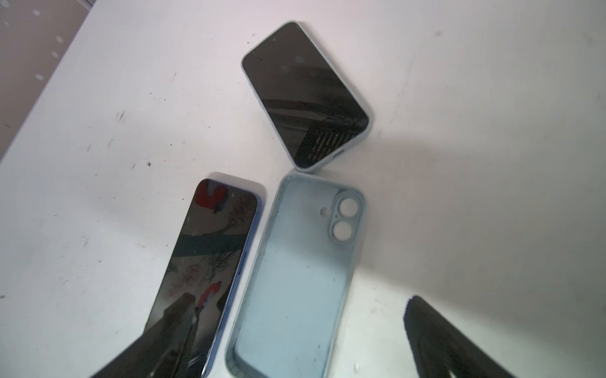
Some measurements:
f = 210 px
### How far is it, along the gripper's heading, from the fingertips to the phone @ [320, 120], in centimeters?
12.8 centimeters

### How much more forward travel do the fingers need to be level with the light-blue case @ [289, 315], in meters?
0.041 meters

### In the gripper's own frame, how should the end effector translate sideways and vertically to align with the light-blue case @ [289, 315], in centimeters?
Left 0.8 centimeters / down 6.7 centimeters

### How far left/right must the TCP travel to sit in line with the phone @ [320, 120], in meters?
Right 0.019 meters

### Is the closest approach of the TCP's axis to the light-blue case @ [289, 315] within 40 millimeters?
No

